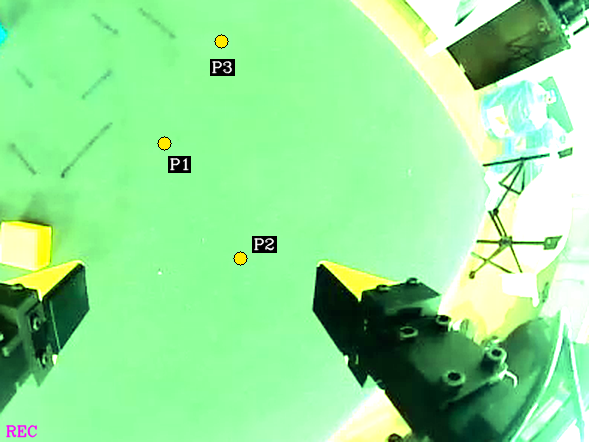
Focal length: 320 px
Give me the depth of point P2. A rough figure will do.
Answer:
Maybe 24 centimeters.
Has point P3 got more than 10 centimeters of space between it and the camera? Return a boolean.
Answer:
True
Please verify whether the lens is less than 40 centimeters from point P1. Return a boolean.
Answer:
True
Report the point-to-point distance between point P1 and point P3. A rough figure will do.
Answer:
approx 10 centimeters
